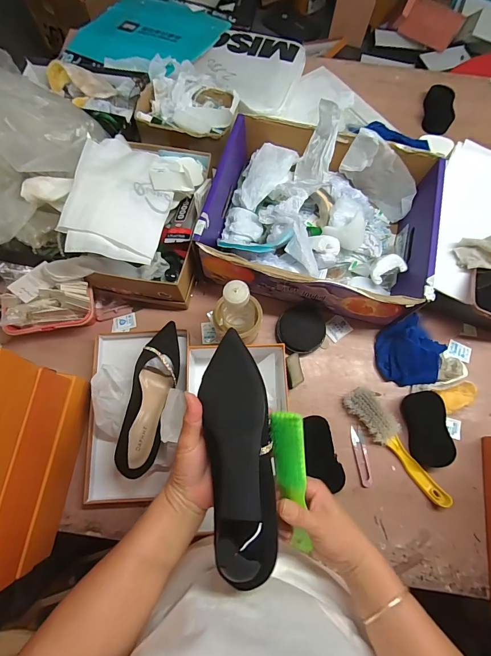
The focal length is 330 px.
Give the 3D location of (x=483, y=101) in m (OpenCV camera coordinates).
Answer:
(0.636, -0.602, 0.889)

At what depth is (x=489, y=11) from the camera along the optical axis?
1.639 m

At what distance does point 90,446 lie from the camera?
572mm

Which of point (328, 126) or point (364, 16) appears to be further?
point (364, 16)

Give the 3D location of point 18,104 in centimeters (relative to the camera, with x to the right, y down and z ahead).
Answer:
(-38.6, -38.0, 56.7)

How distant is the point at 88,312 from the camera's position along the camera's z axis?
2.044 feet

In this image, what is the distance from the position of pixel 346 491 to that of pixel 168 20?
3.982ft

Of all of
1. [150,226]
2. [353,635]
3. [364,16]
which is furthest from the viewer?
[364,16]

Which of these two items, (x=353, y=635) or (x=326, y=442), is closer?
(x=353, y=635)

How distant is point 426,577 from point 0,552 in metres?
0.629

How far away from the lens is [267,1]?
1.886 m

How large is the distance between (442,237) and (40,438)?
2.609 feet

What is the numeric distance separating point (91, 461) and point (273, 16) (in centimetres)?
245.7

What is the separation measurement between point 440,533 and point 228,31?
1234mm

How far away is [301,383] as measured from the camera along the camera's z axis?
25.09 inches

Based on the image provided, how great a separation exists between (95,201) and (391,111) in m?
0.770

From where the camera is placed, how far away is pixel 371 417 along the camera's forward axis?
1.950ft

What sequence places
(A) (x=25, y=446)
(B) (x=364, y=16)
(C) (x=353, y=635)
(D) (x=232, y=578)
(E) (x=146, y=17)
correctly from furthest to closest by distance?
(B) (x=364, y=16)
(E) (x=146, y=17)
(A) (x=25, y=446)
(C) (x=353, y=635)
(D) (x=232, y=578)

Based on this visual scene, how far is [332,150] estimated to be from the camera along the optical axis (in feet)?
2.100

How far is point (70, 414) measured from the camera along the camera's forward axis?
55.4 centimetres

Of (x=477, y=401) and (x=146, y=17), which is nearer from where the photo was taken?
(x=477, y=401)

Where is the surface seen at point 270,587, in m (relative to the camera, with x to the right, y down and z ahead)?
(0.026, 0.262, 0.337)

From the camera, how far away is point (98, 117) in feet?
2.253
